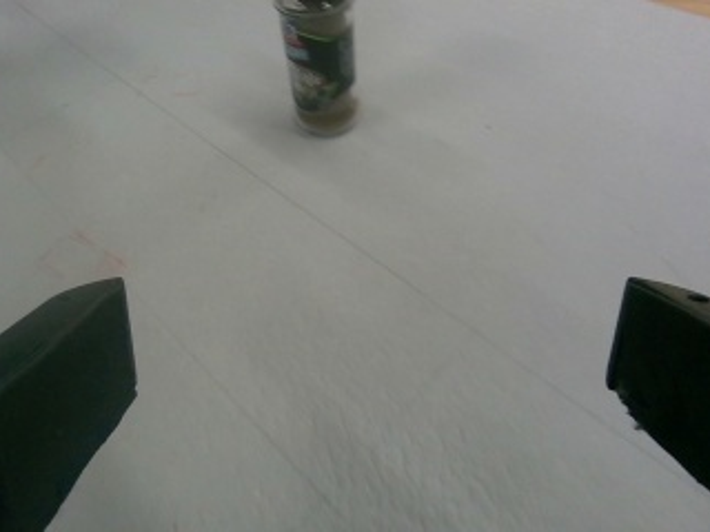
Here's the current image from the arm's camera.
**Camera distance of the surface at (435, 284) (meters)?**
About 0.227 meters.

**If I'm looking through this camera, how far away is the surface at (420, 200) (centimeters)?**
About 25.7 centimeters.

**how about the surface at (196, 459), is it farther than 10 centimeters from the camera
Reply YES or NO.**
YES.

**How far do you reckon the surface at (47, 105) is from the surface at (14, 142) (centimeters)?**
About 3.9 centimeters.

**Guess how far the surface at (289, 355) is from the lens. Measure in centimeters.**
About 20.8 centimeters.

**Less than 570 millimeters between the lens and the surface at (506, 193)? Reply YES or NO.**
YES.

